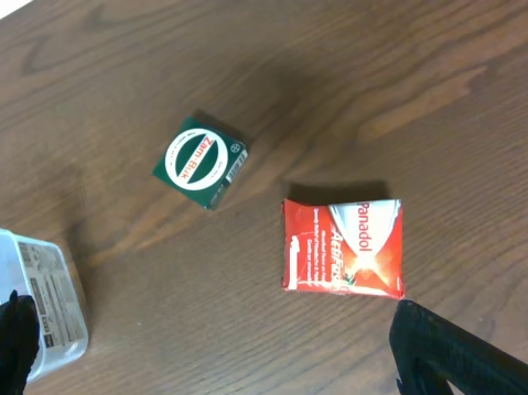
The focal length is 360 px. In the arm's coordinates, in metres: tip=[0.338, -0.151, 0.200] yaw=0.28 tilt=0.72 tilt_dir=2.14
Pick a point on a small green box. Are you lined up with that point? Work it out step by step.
Small green box: pixel (198, 166)
Where the gripper would land if it went straight down: (276, 303)
Error right in the picture ≈ -0.059 m
Error up in the picture ≈ 0.112 m
Picture right, in the arm's axes = (cos(yaw), sin(yaw)) = (cos(0.28), sin(0.28)) = (0.961, 0.276)
Picture up, in the arm's axes = (-sin(yaw), cos(yaw)) = (-0.276, 0.961)
Move = error right × picture right + error up × picture up = -0.059 × (0.961, 0.276) + 0.112 × (-0.276, 0.961) = (-0.088, 0.091) m
New position = tip + move = (0.338, -0.151) + (-0.088, 0.091) = (0.250, -0.060) m
Length of the move = √((-0.088)² + 0.091²) = 0.127 m
Lined up (within 0.02 m)? 0.127 ≥ 0.02, so no
